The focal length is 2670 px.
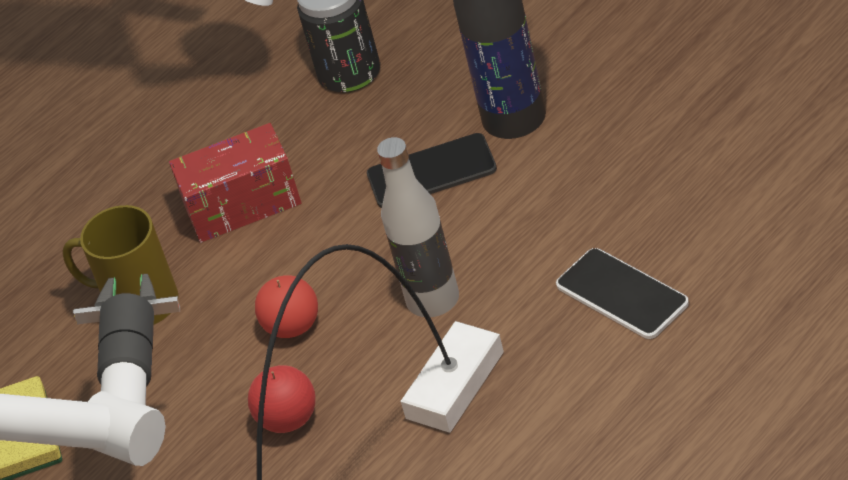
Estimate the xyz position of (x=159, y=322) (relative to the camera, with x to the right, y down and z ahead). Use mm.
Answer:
(-296, 92, 2990)

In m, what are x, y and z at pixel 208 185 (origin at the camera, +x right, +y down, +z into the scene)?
(-0.244, -0.062, 3.020)

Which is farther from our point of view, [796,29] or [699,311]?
[796,29]

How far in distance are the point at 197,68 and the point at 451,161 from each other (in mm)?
395

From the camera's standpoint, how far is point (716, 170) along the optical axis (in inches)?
117.74

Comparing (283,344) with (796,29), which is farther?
(796,29)

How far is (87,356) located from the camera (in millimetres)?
2974

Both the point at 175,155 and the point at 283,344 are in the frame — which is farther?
the point at 175,155

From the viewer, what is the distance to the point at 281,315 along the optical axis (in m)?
2.502

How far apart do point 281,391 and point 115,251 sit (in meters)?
0.323

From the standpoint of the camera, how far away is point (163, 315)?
2.989m

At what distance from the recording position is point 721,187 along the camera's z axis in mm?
2971

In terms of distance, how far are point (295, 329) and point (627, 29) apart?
0.588 meters

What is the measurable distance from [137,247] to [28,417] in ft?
1.189

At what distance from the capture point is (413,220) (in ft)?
9.237

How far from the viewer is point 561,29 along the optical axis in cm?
320.6

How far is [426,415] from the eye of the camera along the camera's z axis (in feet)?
9.162
